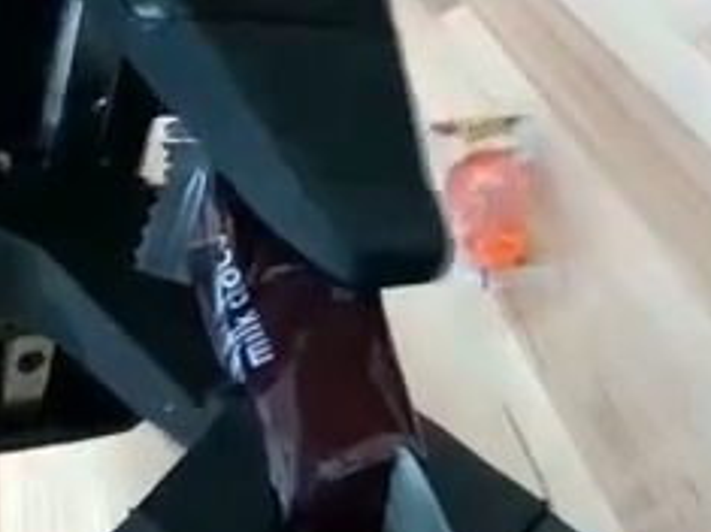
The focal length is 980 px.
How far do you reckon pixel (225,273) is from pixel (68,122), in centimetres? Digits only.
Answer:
6.8
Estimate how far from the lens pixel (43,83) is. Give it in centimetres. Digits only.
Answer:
15.5
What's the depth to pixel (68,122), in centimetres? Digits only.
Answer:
15.6
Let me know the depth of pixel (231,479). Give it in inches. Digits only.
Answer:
3.2
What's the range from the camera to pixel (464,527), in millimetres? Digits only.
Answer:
73
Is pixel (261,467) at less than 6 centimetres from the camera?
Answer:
No
